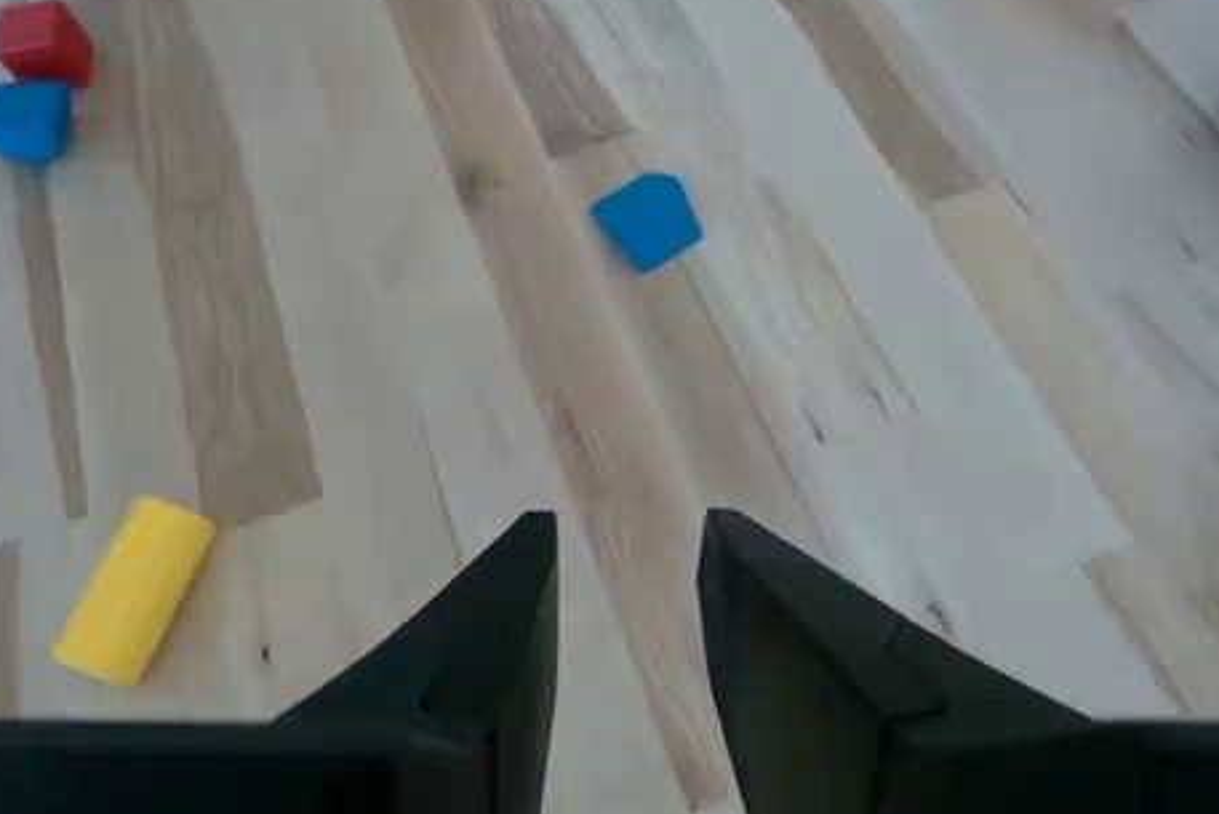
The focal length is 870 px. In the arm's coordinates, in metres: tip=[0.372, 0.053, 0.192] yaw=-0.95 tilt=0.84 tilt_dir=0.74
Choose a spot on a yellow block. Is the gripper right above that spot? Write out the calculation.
Yellow block: pixel (137, 593)
Going straight down, the gripper lands at: (665, 735)
Offset right in the image ≈ -0.176 m
Offset up in the image ≈ 0.044 m
Image right, in the arm's axes = (cos(yaw), sin(yaw)) = (cos(-0.95), sin(-0.95)) = (0.582, -0.813)
Image up, in the arm's axes = (-sin(yaw), cos(yaw)) = (0.813, 0.582)
Move = offset right × image right + offset up × image up = -0.176 × (0.582, -0.813) + 0.044 × (0.813, 0.582) = (-0.067, 0.169) m
Target = tip + move = (0.372, 0.053) + (-0.067, 0.169) = (0.305, 0.222) m
Distance to move = √((-0.067)² + 0.169²) = 0.182 m
Lined up (within 0.02 m)? 0.182 ≥ 0.02, so no
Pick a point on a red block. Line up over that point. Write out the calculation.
Red block: pixel (41, 46)
Going straight down, the gripper lands at: (665, 735)
Offset right in the image ≈ -0.274 m
Offset up in the image ≈ 0.303 m
Image right, in the arm's axes = (cos(yaw), sin(yaw)) = (cos(-0.95), sin(-0.95)) = (0.582, -0.813)
Image up, in the arm's axes = (-sin(yaw), cos(yaw)) = (0.813, 0.582)
Move = offset right × image right + offset up × image up = -0.274 × (0.582, -0.813) + 0.303 × (0.813, 0.582) = (0.087, 0.399) m
Target = tip + move = (0.372, 0.053) + (0.087, 0.399) = (0.459, 0.452) m
Distance to move = √(0.087² + 0.399²) = 0.408 m
Lined up already (within 0.02 m)? 0.408 ≥ 0.02, so no
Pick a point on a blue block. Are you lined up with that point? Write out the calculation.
Blue block: pixel (646, 214)
Going straight down, the gripper lands at: (665, 735)
Offset right in the image ≈ 0.005 m (as if seen from straight overhead; perspective puts the point's pixel left of the landing spot)
Offset up in the image ≈ 0.197 m
Image right, in the arm's axes = (cos(yaw), sin(yaw)) = (cos(-0.95), sin(-0.95)) = (0.582, -0.813)
Image up, in the arm's axes = (-sin(yaw), cos(yaw)) = (0.813, 0.582)
Move = offset right × image right + offset up × image up = 0.005 × (0.582, -0.813) + 0.197 × (0.813, 0.582) = (0.163, 0.111) m
Target = tip + move = (0.372, 0.053) + (0.163, 0.111) = (0.535, 0.164) m
Distance to move = √(0.163² + 0.111²) = 0.197 m
Lined up (within 0.02 m)? 0.197 ≥ 0.02, so no
